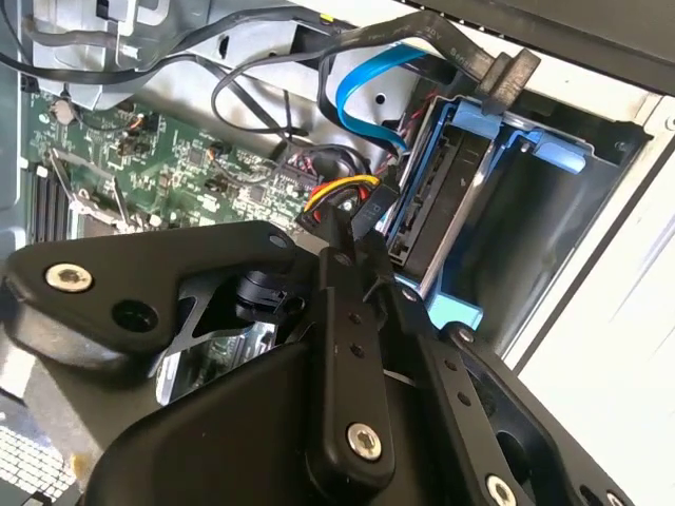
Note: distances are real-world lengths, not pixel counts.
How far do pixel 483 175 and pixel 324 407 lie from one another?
5.19 inches

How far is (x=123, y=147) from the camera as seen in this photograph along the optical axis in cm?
34.6

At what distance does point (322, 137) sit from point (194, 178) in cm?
11.5

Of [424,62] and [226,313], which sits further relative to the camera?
[424,62]

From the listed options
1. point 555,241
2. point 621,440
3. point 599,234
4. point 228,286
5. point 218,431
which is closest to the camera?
point 218,431

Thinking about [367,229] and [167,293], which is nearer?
[167,293]

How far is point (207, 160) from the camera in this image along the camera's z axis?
0.337 metres

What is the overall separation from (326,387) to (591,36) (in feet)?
0.417

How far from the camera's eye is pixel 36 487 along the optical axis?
342 millimetres

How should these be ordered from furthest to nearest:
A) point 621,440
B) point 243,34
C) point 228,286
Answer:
point 621,440 → point 243,34 → point 228,286

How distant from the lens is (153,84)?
33.9 cm

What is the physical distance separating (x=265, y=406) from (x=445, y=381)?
0.037m

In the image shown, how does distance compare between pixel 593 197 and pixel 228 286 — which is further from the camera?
pixel 593 197

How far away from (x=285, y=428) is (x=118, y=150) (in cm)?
34.3

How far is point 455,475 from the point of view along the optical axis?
0.217 ft

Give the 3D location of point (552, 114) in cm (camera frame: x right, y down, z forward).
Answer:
(7.7, -4.9, 14.7)

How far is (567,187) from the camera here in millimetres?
188

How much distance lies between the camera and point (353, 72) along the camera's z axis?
15.7 centimetres

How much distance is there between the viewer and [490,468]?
67 millimetres

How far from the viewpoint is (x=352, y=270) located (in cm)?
11.3

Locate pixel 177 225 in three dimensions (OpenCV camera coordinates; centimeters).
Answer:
(-13.8, -2.4, 36.2)

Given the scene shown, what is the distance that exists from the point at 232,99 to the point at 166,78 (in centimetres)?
6.1

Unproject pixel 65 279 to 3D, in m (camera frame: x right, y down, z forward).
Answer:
(-0.045, 0.005, 0.069)
